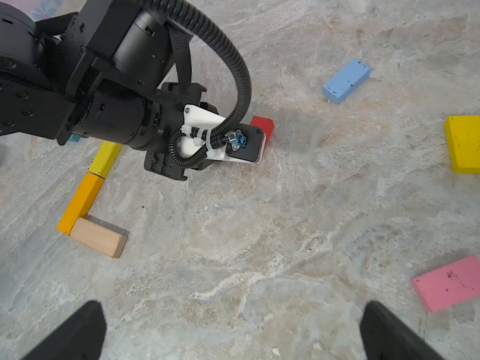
Q: What is the Euclidean distance from the gripper fingertips to the yellow block seen at (471,159), in cm? Roughly is fine.
A: 33 centimetres
Q: Is the pink wooden block seen at (454,283) leftward or rightward of the gripper?
A: right
Q: How far forward until the jaws are level with the pink wooden block seen at (454,283), in cm? Roughly is fine.
A: 12 centimetres
